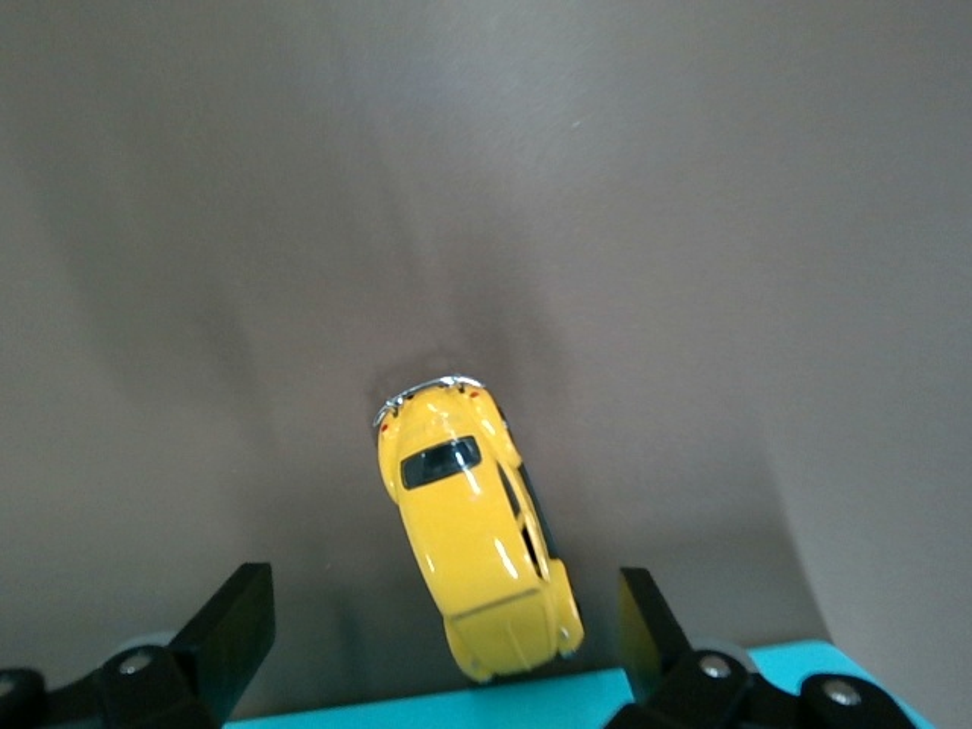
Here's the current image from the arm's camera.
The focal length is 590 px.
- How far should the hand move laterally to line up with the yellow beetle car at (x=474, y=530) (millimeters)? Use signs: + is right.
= +6
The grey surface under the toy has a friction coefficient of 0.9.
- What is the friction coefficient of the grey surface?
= It is 0.9.
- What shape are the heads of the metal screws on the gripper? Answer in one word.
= Round
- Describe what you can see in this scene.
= A small yellow toy car with a chrome bumper and dark windows sits on a plain grey surface. Two black gripper fingers reach in from the bottom corners, one on each side of the car's near end. A bright turquoise piece runs along the bottom edge.
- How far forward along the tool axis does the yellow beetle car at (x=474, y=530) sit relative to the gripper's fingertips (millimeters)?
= 27
